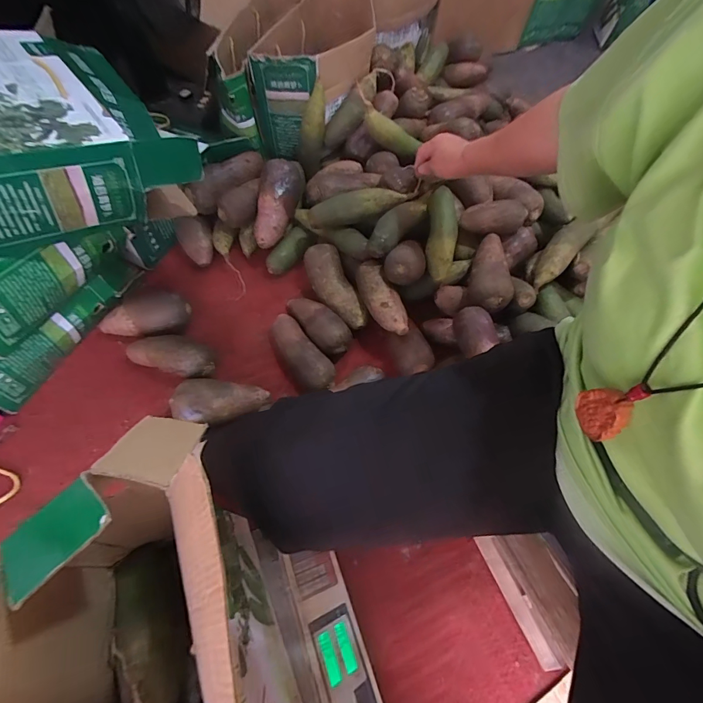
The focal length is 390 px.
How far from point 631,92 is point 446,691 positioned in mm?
700

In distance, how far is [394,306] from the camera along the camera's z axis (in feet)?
2.35

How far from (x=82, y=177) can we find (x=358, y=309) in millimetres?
466

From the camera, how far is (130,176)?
53.8cm

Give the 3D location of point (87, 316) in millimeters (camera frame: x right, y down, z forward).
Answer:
(-482, -64, 713)

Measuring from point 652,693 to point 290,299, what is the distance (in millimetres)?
730

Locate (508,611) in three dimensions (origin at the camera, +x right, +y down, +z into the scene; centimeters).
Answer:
(23.8, 39.4, 59.2)

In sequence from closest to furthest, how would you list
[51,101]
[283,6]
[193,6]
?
[51,101], [193,6], [283,6]

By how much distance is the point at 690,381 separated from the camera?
0.670ft

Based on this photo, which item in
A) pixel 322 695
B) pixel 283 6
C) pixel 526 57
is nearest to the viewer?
pixel 322 695

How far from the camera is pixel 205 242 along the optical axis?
0.82 metres

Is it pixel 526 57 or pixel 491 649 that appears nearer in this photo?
pixel 491 649

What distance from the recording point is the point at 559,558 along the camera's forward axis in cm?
42.2

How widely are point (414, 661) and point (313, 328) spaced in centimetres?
54.1

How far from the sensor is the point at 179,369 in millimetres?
681

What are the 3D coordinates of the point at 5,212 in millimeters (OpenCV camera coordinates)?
(-422, -170, 476)

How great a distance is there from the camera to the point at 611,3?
4.489 ft

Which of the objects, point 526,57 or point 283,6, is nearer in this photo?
point 283,6

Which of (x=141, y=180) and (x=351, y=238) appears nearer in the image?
(x=141, y=180)

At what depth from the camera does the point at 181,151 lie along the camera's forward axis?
57.9 centimetres

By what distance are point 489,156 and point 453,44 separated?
916 millimetres

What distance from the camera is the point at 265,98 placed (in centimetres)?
84.3

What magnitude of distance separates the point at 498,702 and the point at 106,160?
0.90 metres
